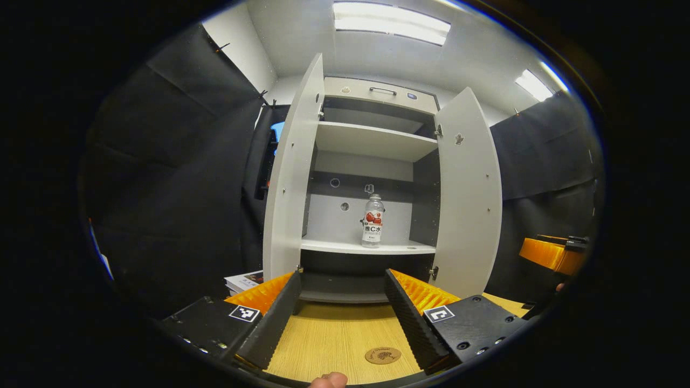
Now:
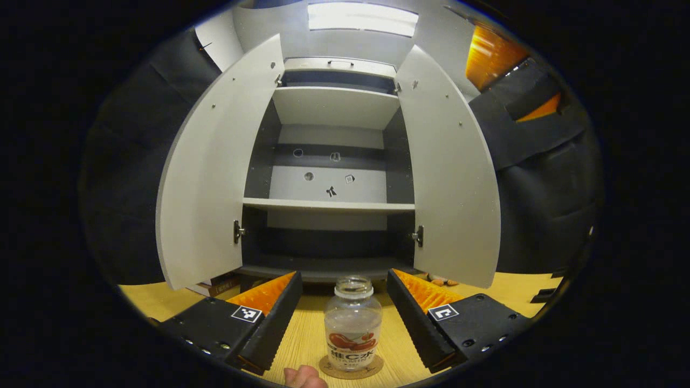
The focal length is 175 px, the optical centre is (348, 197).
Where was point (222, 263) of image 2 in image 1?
hidden
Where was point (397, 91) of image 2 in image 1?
[436, 134]
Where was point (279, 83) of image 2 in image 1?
[321, 115]
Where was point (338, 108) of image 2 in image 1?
[378, 144]
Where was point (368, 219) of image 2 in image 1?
hidden
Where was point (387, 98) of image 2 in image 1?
[427, 142]
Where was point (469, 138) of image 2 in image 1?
[490, 223]
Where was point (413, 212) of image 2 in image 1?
[433, 254]
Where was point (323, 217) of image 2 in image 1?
hidden
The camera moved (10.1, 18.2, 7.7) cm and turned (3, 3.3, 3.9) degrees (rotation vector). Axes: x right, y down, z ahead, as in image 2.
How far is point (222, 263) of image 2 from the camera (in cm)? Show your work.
Match in image 1: hidden, so can't triangulate
Depth by eye ≈ 26.5 cm
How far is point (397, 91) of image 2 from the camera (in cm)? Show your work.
Match in image 1: (436, 134)
Lens distortion: too large to triangulate
Depth by eye ≈ 52.0 cm
